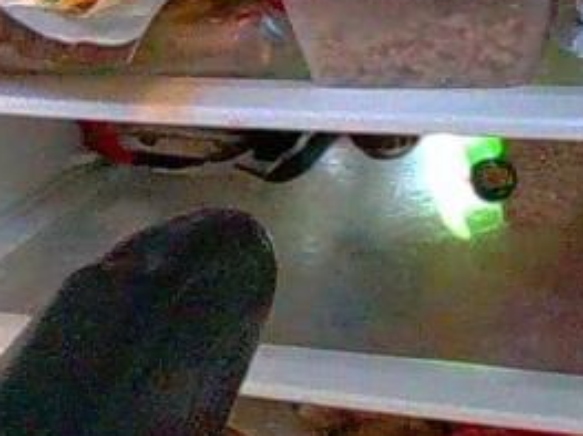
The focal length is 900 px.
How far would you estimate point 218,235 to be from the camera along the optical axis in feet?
0.309

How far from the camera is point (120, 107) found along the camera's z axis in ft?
1.256

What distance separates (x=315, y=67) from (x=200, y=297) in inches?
11.05

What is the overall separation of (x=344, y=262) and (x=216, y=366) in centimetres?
47.2

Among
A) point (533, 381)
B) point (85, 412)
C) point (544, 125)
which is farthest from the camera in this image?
point (533, 381)

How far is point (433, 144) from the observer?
0.681 metres

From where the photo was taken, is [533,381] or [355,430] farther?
[355,430]

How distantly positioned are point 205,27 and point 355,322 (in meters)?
0.190

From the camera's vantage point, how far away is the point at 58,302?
0.259 ft

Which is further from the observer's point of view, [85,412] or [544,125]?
[544,125]

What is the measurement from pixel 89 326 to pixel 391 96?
0.281m

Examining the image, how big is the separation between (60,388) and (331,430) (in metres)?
0.535

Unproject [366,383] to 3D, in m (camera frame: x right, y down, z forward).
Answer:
(0.038, 0.080, 0.442)

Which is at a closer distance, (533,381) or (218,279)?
(218,279)

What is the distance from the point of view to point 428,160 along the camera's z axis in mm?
663

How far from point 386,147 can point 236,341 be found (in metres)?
0.587

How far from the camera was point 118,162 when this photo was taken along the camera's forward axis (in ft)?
2.369

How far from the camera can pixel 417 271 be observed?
53.5cm

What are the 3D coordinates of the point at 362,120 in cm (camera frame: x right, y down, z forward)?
(2.7, -3.7, 33.8)

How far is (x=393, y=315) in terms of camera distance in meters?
0.496

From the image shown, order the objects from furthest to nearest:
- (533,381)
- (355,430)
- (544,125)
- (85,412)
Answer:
(355,430)
(533,381)
(544,125)
(85,412)

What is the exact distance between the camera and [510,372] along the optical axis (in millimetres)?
428

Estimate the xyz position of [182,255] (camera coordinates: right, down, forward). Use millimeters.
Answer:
(-10, 3, 87)
